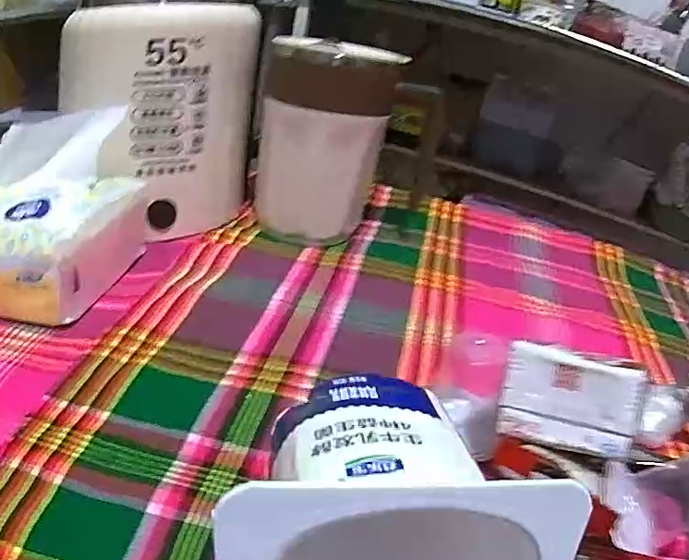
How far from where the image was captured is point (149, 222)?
0.362 meters

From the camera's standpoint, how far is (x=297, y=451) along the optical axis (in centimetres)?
11.1

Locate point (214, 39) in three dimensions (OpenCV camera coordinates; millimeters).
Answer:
(-81, -155, 330)

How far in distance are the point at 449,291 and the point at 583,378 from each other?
0.173 meters

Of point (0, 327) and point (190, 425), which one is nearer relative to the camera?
point (190, 425)

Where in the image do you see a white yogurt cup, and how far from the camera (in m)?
(391, 557), 0.085 m

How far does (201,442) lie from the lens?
0.687 ft

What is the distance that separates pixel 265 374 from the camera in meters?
0.253

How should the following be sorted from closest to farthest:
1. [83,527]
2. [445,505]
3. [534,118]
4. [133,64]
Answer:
[445,505] < [83,527] < [133,64] < [534,118]

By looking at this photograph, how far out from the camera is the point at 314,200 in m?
0.376

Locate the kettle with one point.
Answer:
(161,114)

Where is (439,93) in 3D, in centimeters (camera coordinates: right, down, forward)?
(6.0, -12.9, 37.1)

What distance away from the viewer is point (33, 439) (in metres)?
0.195

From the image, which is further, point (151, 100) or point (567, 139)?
point (567, 139)

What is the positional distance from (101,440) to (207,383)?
55 mm

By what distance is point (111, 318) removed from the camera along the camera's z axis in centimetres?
27.7

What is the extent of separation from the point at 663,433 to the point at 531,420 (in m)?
0.097

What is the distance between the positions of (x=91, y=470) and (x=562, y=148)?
47.40 inches

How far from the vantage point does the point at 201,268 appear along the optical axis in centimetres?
33.4
